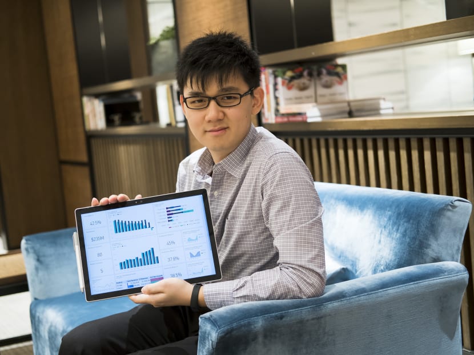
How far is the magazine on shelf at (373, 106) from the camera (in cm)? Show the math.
Opposite edges: (348, 108), (393, 105)
True size ≈ 20.6 cm
Apparent size = √((393 - 348)² + (108 - 105)²) = 45 px
Focal length ≈ 580 px
Distance = focal length × true size / apparent size = 580 × 20.6 / 45 = 265.5 cm
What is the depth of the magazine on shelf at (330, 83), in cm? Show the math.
Opposite edges: (332, 64), (332, 102)
True size ≈ 19.2 cm
Apparent size = 102 - 64 = 38 px
Distance = focal length × true size / apparent size = 580 × 19.2 / 38 = 293.1 cm
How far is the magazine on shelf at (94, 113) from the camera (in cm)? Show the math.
Opposite edges: (92, 96), (96, 129)
True size ≈ 31.5 cm
Apparent size = √((96 - 92)² + (129 - 96)²) = 33 px
Distance = focal length × true size / apparent size = 580 × 31.5 / 33 = 553.6 cm
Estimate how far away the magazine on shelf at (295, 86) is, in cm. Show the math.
Opposite edges: (294, 67), (294, 112)
True size ≈ 22.8 cm
Apparent size = 112 - 67 = 45 px
Distance = focal length × true size / apparent size = 580 × 22.8 / 45 = 293.9 cm
